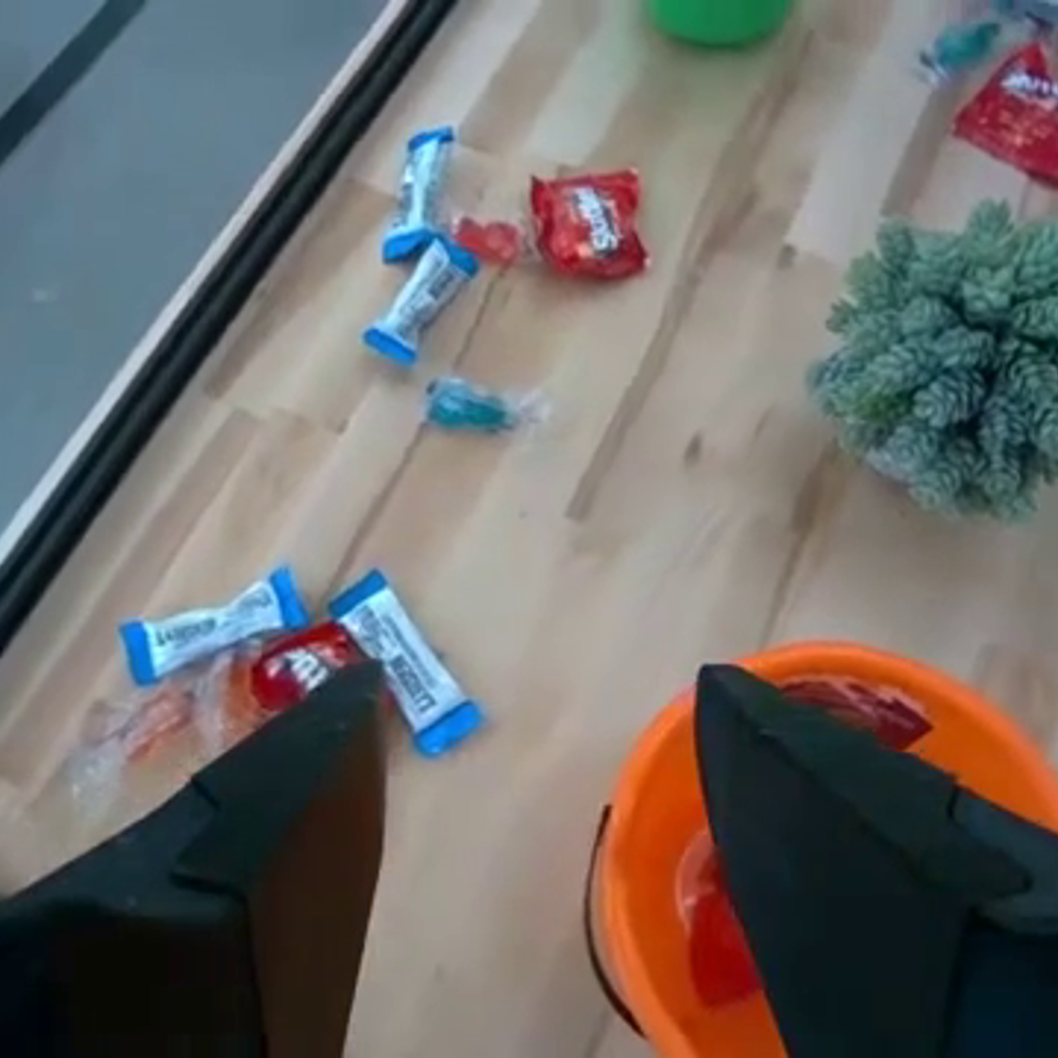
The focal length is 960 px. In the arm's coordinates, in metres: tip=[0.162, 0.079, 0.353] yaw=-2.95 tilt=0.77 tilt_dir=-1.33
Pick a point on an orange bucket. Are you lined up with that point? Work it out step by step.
Orange bucket: at (974, 745)
Spot straight below the gripper: (515, 900)
Offset right in the image ~ 0.167 m
Offset up in the image ~ 0.046 m
Image right, in the arm's axes = (cos(yaw), sin(yaw)) = (cos(-2.95), sin(-2.95)) = (-0.982, -0.190)
Image up, in the arm's axes = (-sin(yaw), cos(yaw)) = (0.190, -0.982)
Move = offset right * image right + offset up * image up = 0.167 * (-0.982, -0.190) + 0.046 * (0.190, -0.982) = (-0.155, -0.077) m
New position = tip + move = (0.162, 0.079) + (-0.155, -0.077) = (0.007, 0.002) m
Length of the move = sqrt((-0.155)**2 + (-0.077)**2) = 0.173 m
Lined up (within 0.02 m)? 0.173 >= 0.02, so no
